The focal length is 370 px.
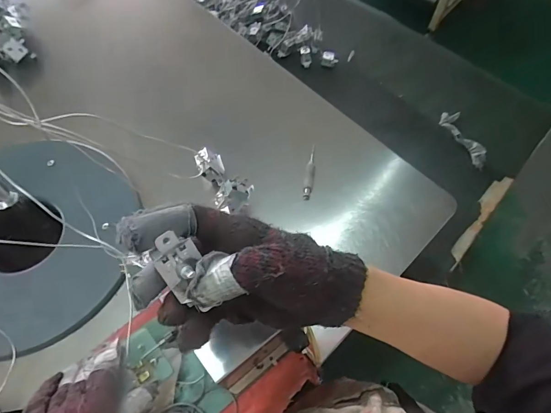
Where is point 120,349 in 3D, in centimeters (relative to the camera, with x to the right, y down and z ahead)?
(-15.9, 14.8, 38.3)

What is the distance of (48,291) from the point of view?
19.44 inches

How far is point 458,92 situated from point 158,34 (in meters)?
0.779

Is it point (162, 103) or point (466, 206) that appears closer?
point (162, 103)

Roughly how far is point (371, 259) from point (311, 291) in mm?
303

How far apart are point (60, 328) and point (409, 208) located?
19.65 inches

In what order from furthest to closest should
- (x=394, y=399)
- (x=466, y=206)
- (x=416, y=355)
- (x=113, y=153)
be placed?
(x=466, y=206) > (x=113, y=153) > (x=394, y=399) > (x=416, y=355)

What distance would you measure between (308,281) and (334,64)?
92.0 centimetres

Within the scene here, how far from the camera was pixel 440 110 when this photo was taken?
0.946 metres

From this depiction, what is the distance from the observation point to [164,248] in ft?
0.797

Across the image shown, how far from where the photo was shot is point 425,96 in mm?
965

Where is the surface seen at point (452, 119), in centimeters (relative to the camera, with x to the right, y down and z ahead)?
(45.4, -22.3, 92.5)

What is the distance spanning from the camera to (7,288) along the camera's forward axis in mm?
489

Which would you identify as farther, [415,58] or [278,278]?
[415,58]

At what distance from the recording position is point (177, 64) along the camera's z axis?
726mm

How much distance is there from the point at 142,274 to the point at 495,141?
3.020 feet

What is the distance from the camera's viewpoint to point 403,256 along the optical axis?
1.707 ft

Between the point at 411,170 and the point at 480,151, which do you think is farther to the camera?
the point at 480,151

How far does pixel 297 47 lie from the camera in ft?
3.421

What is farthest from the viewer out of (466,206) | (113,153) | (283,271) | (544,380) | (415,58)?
(415,58)

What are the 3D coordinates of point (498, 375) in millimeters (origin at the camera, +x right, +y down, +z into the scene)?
(198, 149, 320)

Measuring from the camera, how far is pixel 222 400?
425mm

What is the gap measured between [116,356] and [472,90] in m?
1.009
